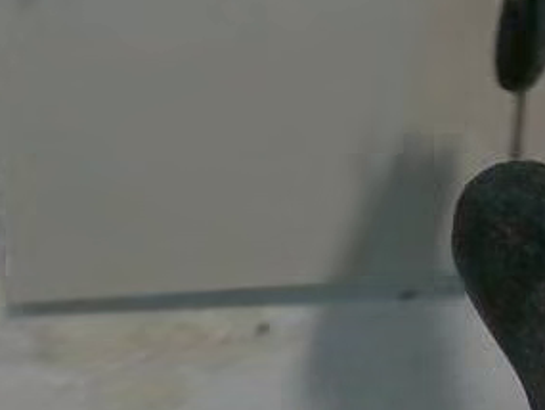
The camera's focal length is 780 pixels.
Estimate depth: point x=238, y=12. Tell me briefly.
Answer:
That's 24.1 centimeters.
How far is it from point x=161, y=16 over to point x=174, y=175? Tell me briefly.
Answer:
I'd say 5.4 centimeters.
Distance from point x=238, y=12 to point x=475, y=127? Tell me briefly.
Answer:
Approximately 8.7 centimeters.
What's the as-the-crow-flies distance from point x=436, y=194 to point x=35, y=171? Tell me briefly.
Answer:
About 13.6 centimeters.
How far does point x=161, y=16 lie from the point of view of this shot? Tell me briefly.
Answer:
23.9 centimeters, roughly.
